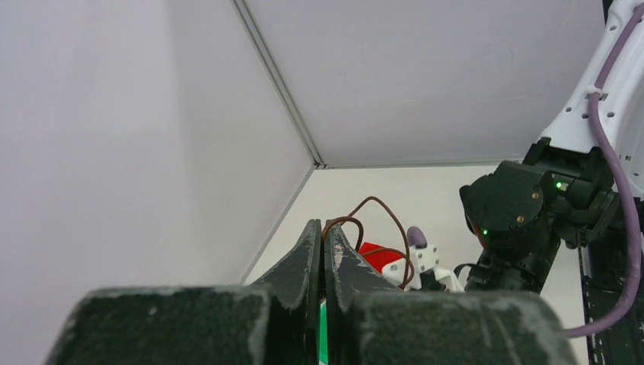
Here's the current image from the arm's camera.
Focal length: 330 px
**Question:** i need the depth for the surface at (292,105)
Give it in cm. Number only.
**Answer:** 104.0

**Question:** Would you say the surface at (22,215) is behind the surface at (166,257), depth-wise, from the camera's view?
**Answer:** No.

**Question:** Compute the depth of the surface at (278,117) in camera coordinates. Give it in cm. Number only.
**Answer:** 101.6

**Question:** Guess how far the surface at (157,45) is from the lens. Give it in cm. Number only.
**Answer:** 69.7

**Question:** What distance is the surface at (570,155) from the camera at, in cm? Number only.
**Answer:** 30.6

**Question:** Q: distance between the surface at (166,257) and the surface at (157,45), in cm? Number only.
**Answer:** 44.7

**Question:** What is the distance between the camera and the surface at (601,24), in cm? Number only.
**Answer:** 61.3

